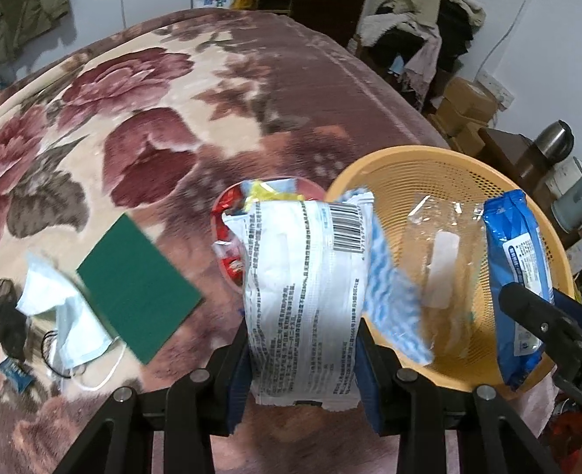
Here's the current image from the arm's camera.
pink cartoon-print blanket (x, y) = No pink cartoon-print blanket visible
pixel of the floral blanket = (133, 117)
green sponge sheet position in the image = (139, 287)
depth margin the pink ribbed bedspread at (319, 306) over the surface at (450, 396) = Not in this picture
